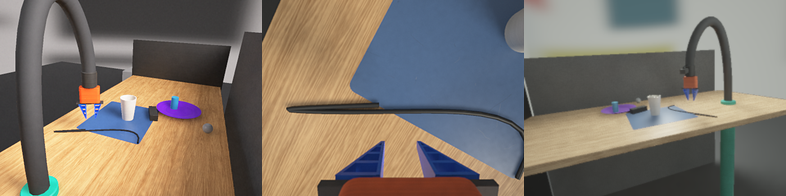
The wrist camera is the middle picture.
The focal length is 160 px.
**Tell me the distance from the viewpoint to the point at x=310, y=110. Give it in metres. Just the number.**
0.219

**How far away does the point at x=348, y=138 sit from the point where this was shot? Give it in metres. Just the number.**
0.233

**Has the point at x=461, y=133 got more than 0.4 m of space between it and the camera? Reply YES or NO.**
NO.

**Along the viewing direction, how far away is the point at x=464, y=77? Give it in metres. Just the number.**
0.219

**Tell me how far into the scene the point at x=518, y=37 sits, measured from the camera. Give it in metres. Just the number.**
0.186

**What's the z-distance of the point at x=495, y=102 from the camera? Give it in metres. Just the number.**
0.224

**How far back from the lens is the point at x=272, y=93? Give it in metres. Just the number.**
0.222

